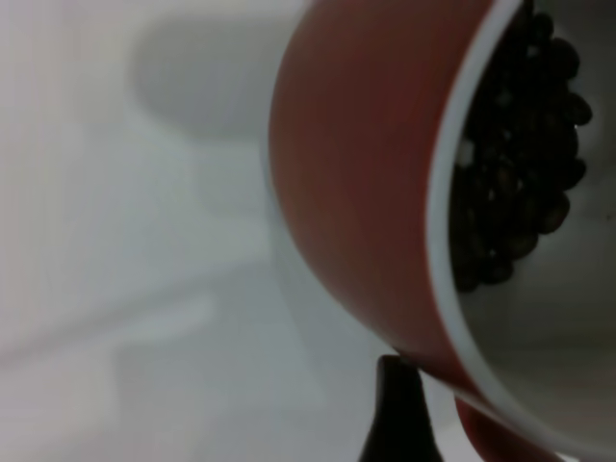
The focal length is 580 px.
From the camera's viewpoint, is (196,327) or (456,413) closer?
(196,327)

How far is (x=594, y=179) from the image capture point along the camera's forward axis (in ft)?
0.597

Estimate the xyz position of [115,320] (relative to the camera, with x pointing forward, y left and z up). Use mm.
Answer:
(162, 52, -23)

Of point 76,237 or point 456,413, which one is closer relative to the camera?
point 76,237

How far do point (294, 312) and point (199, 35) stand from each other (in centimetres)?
8.1

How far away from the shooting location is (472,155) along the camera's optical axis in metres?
0.171

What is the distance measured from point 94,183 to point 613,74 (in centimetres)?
15.1

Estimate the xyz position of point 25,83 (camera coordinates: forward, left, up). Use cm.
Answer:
(14.2, 6.6, 3.7)

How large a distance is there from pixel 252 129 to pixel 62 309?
0.230ft

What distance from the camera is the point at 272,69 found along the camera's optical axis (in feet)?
0.502

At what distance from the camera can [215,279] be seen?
0.542 feet

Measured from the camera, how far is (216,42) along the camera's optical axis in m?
0.148

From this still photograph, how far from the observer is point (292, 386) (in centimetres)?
18.0

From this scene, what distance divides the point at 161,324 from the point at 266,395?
39mm

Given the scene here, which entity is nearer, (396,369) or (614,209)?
(396,369)

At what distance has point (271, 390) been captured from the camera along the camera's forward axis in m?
0.179

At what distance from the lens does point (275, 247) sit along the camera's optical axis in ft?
0.546
